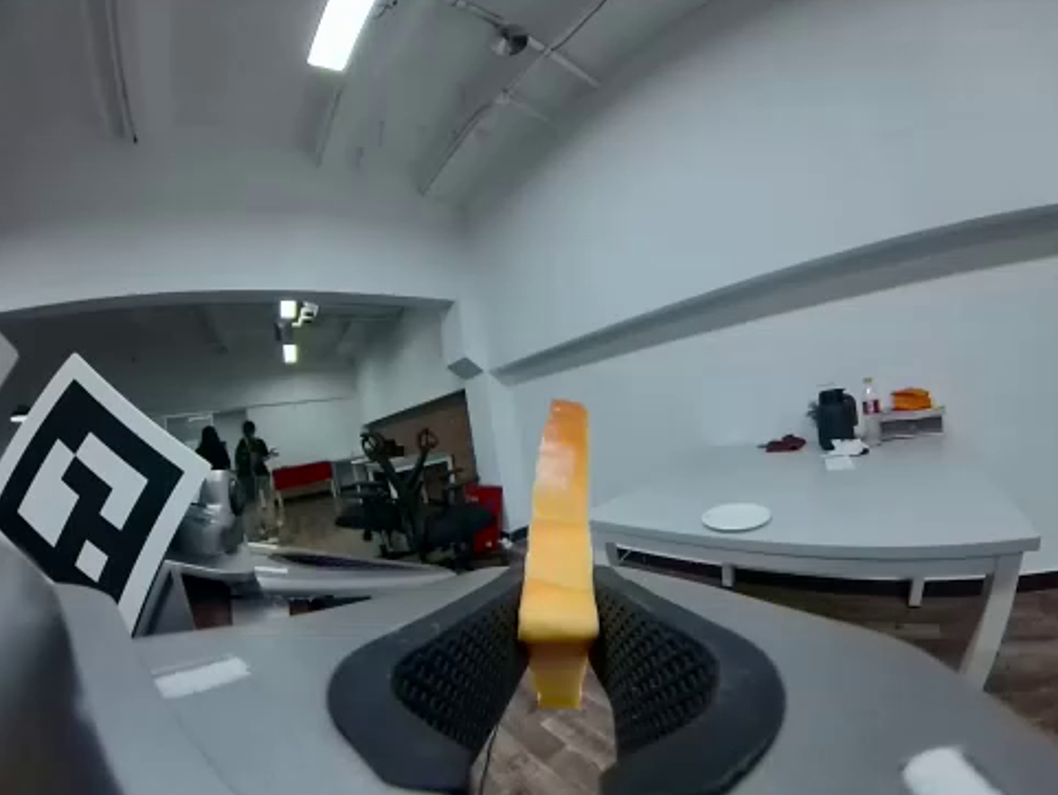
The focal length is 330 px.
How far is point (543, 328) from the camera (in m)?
2.110
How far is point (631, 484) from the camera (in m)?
1.889
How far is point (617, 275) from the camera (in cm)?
166.8
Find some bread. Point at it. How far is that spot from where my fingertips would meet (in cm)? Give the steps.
Where the fingertips would meet: pixel (543, 550), depth ~ 10.7 cm
Bread: pixel (558, 532), depth ~ 10.9 cm
Forward = object depth - fingertip depth = 10.9 - 10.7 = 0.2 cm
Right of the fingertips ~ 0.5 cm
Down from the fingertips ~ -0.5 cm
Distance = sqrt(forward**2 + right**2 + down**2) = sqrt(0.2**2 + 0.5**2 + (-0.5)**2) = 0.7 cm
